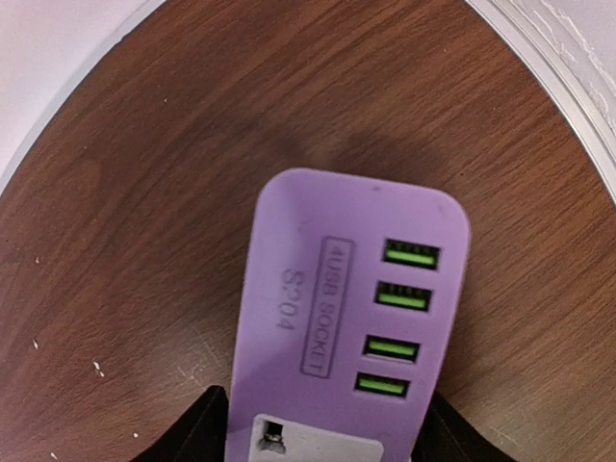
**What's the 3D distance pixel (118, 295) to pixel (312, 116) (millimetres)? No need to be exact.**
106 millimeters

**What's the 3D distance pixel (420, 27) to pixel (111, 421) (millimetres)? No need to be exact.**
220 millimeters

**What's the 3D distance pixel (507, 429) to pixel (466, 209) (millimetres)? No need to be exact.**
83 millimeters

**From where this photo was taken, how far away is pixel (111, 421) (millimetres)? No need to be exact.**
121 millimeters

**What's the camera's distance to pixel (420, 27) (millimetres)? No need to be exact.**
100 millimeters

